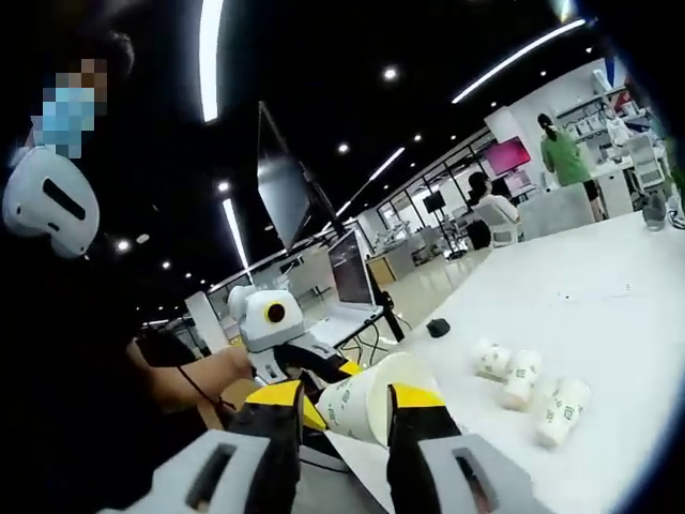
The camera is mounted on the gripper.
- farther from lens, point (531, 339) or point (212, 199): point (212, 199)
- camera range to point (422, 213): 5.31 m
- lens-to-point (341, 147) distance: 3.25 m
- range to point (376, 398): 0.12 m
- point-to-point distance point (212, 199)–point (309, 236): 2.89 m
